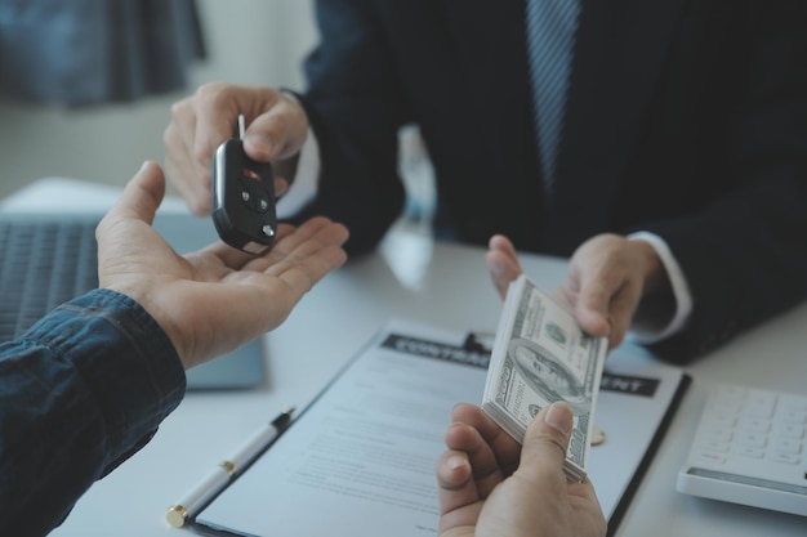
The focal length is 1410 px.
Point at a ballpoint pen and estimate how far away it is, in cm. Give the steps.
Position in the image: (226, 471)
Edge pixels: (169, 523), (293, 411)
Size in the image = sqrt((293 - 169)^2 + (523 - 411)^2) = 167 px
Actual size ≈ 10.7 cm
Depth = focal length * actual size / size in the image = 1410 * 10.7 / 167 = 90.3 cm
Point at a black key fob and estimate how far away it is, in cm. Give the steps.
Position in the image: (243, 197)
Edge pixels: (239, 117), (253, 253)
Size in the image = sqrt((253 - 239)^2 + (253 - 117)^2) = 137 px
Actual size ≈ 9.2 cm
Depth = focal length * actual size / size in the image = 1410 * 9.2 / 137 = 94.7 cm
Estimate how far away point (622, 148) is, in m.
1.331
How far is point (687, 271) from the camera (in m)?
1.099
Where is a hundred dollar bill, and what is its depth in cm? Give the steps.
Position in the image: (544, 370)
Edge pixels: (518, 280), (575, 478)
Size in the image = sqrt((575 - 518)^2 + (478 - 280)^2) = 206 px
Actual size ≈ 13.5 cm
Depth = focal length * actual size / size in the image = 1410 * 13.5 / 206 = 92.4 cm
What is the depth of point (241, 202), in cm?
94.9
